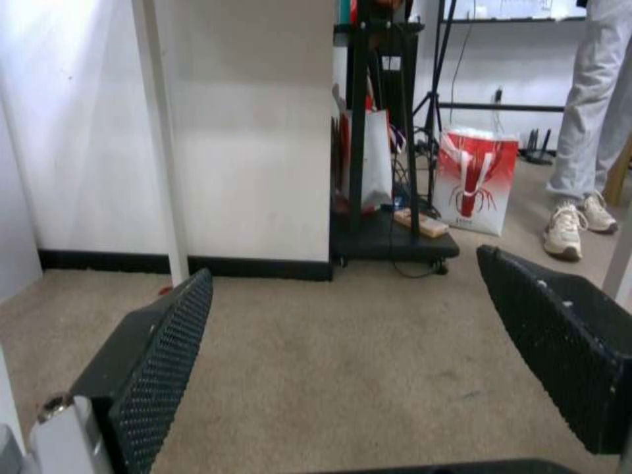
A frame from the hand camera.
[request] Order the spot at <74, 300> and the spot at <345, 41> by distance to the camera: which is closest?
A. the spot at <74, 300>
B. the spot at <345, 41>
[reply] A
[request] Order the spot at <290, 214> and the spot at <567, 343> by distance to the camera: which is closest?
A. the spot at <567, 343>
B. the spot at <290, 214>
[reply] A
[request] Order the spot at <538, 124> and the spot at <70, 64> by distance to the camera: which is closest?
A. the spot at <538, 124>
B. the spot at <70, 64>
[reply] B
